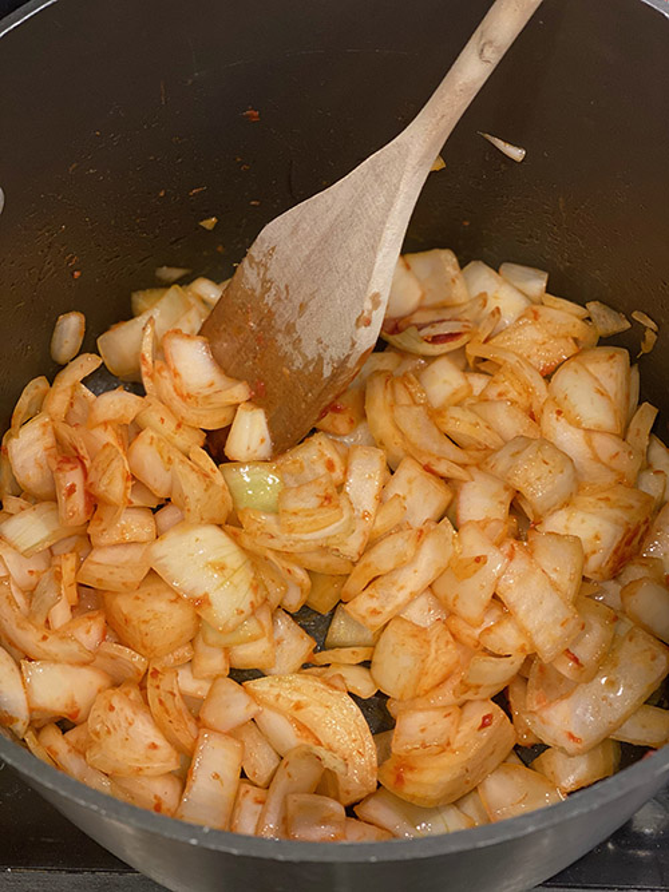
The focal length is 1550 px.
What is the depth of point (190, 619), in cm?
42.1
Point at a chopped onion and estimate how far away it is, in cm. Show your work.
Location: (329, 730)
Opposite edges: (277, 676), (375, 788)
Size in the image = sqrt((375 - 277)^2 + (788 - 676)^2) = 149 px
Real size: about 3.9 cm
Distance = focal length * real size / size in the image = 1550 * 3.9 / 149 = 40.6 cm
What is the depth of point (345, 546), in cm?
43.0
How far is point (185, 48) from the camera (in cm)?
43.1
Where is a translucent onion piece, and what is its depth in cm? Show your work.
Location: (452, 761)
Opposite edges: (361, 816), (510, 722)
Size in the image = sqrt((510 - 361)^2 + (816 - 722)^2) = 176 px
Real size: about 4.6 cm
Distance = focal length * real size / size in the image = 1550 * 4.6 / 176 = 40.5 cm
